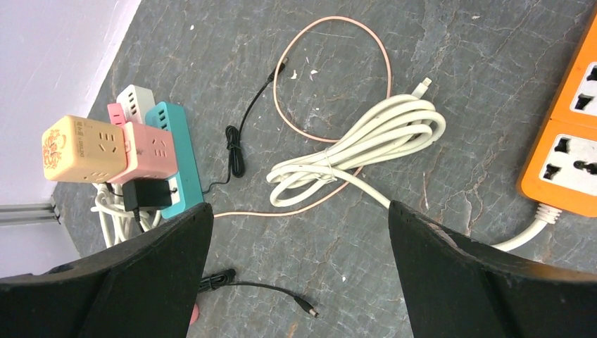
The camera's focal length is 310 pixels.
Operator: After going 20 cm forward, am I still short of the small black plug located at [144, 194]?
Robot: no
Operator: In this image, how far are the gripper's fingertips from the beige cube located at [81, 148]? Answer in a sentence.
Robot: It's 27.0 cm.
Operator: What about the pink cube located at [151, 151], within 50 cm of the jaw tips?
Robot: yes
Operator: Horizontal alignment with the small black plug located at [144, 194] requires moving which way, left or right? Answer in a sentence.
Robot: The answer is left.
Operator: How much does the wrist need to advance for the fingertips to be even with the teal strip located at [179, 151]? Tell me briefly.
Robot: Approximately 19.6 cm.
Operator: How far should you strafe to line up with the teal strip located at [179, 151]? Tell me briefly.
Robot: About 16.1 cm to the left.
